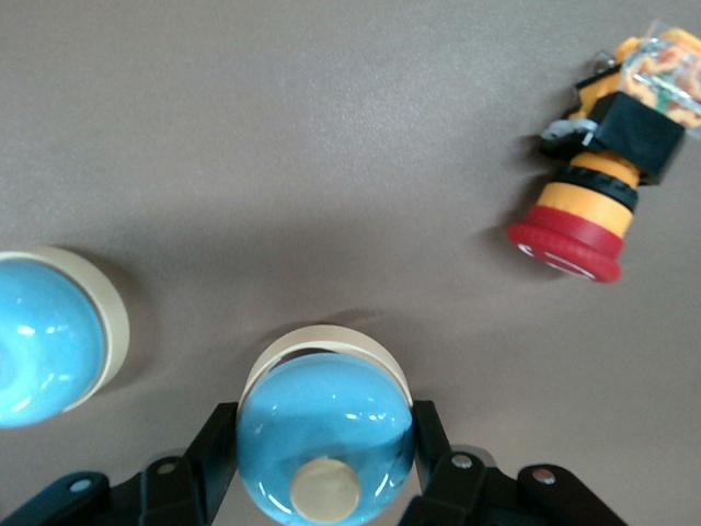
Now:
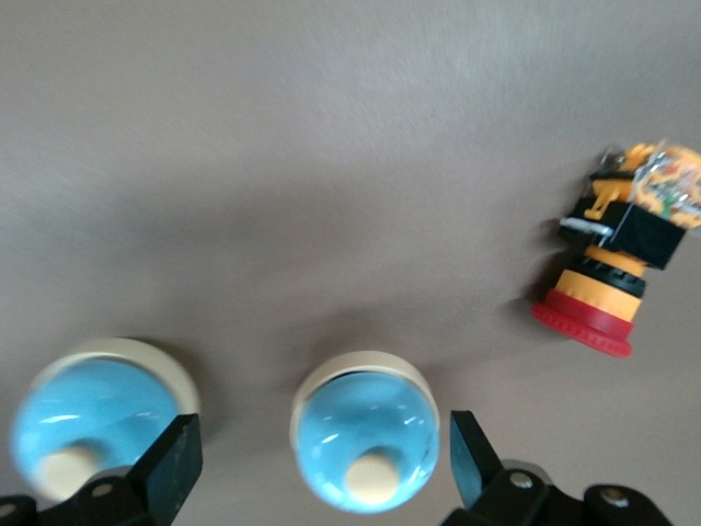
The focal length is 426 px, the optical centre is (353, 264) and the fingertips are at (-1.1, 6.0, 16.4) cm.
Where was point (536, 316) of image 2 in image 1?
[514, 239]
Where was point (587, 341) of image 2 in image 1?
[571, 256]
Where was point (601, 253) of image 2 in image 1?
[587, 159]
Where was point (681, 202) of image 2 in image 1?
[679, 95]
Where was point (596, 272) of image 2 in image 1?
[581, 178]
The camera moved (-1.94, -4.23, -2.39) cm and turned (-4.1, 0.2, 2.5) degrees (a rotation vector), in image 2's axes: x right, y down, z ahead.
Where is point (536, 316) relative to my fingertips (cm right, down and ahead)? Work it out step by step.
Same point in image 1: (514, 239)
Lens distortion: small
With the camera's turn undone = (514, 239) rotated by (4.1, -0.2, -2.5) degrees = (512, 201)
Shift in y = 201 - 316 = -115 px
Pixels from centre = 201 - 264 = -63 px
Depth = (focal length × move down - pixels from centre × move ahead) / shift = (426 × (-4.23) - (-63) × (-2.39)) / (-115) = (-1801.98 - 150.57) / (-115) = -1952.55 / (-115) = 17.0 cm
Right of the camera = (x - centre x) × depth / focal length = (536 - 353) × 17.0 / 426 = 7.3 cm
Down from the camera = (y - centre y) × depth / focal length = (316 - 264) × 17.0 / 426 = 2.1 cm
Offset = (right, down, depth) - fingertips = (7.3, 2.1, 17.0) - (-1.1, 6.0, 16.4) = (8.4, -3.9, 0.6) cm
Between the fingers? no
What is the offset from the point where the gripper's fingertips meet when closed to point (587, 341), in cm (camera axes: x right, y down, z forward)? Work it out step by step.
Same point in image 1: (571, 256)
Lens distortion: small
With the camera's turn undone = (571, 256) rotated by (4.1, -0.2, -2.5) degrees = (569, 216)
Shift in y = 216 - 341 = -125 px
Pixels from centre = 216 - 264 = -48 px
Depth = (focal length × move down - pixels from centre × move ahead) / shift = (426 × (-4.23) - (-48) × (-2.39)) / (-125) = (-1801.98 - 114.72) / (-125) = -1916.7 / (-125) = 15.3 cm
Right of the camera = (x - centre x) × depth / focal length = (587 - 353) × 15.3 / 426 = 8.4 cm
Down from the camera = (y - centre y) × depth / focal length = (341 - 264) × 15.3 / 426 = 2.8 cm
Offset = (right, down, depth) - fingertips = (8.4, 2.8, 15.3) - (-1.1, 6.0, 16.4) = (9.5, -3.2, -1.1) cm
Between the fingers? no
